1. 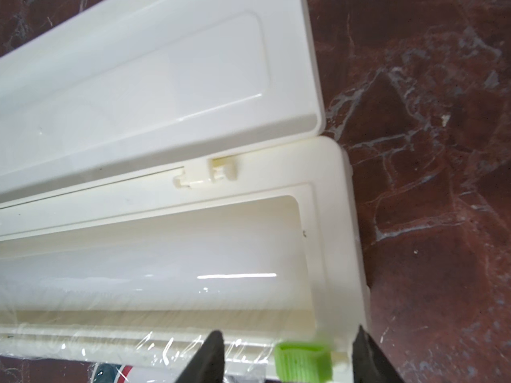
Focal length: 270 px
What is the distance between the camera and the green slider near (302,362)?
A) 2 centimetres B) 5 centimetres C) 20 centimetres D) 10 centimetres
D
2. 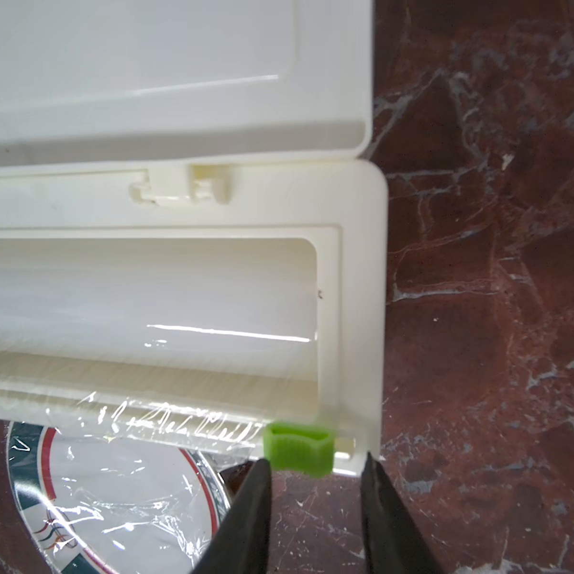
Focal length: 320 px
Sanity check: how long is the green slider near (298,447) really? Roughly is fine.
2 centimetres
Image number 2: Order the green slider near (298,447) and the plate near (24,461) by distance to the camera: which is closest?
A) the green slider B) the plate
A
